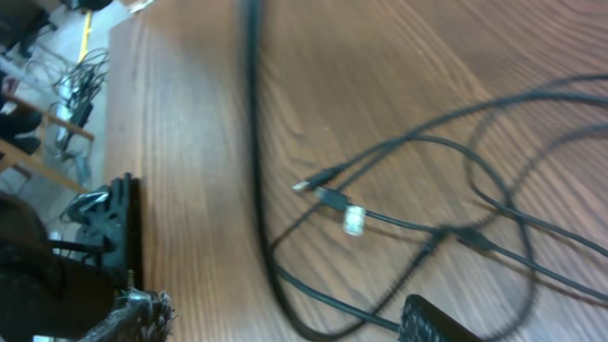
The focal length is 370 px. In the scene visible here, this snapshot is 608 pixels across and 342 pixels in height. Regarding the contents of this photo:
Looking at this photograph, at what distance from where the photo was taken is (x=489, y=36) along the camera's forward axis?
0.347 m

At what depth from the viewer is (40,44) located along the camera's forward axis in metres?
2.972

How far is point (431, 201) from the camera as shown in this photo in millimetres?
290

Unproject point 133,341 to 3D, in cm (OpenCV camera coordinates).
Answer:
(-3.4, 3.4, 7.1)

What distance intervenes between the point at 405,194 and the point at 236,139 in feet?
0.642

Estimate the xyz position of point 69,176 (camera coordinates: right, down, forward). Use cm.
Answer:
(-123.9, 3.0, 187.5)

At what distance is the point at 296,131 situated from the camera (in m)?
0.377

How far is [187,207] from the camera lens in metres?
0.384

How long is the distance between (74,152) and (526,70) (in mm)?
2211

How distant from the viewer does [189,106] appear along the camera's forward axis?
46.7cm

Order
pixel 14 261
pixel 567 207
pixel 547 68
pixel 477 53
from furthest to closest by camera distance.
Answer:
pixel 477 53 > pixel 547 68 > pixel 567 207 > pixel 14 261

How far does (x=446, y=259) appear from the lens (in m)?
0.265

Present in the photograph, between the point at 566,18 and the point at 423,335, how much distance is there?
0.359 metres

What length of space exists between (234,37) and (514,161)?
0.382 meters

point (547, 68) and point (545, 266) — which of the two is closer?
point (545, 266)

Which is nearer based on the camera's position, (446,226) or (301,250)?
(446,226)

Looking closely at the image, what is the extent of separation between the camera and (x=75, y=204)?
16.23 inches

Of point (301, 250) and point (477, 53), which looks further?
point (477, 53)

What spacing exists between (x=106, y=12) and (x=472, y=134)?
3.285m

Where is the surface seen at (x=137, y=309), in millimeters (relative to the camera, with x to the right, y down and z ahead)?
(-37, 31, 79)

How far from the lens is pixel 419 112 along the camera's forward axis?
334 millimetres

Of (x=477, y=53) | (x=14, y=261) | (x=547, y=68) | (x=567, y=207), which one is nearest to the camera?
(x=14, y=261)

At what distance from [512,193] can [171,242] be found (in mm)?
308
